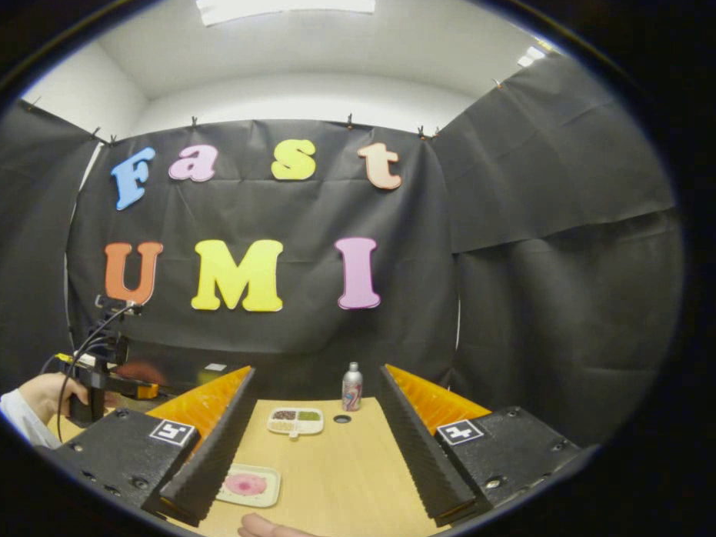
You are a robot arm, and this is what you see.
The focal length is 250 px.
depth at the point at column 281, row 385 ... 0.804 m
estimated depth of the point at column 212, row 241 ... 0.821 m
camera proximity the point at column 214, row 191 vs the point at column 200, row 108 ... The point at column 214, row 191
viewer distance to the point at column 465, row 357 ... 0.878 m
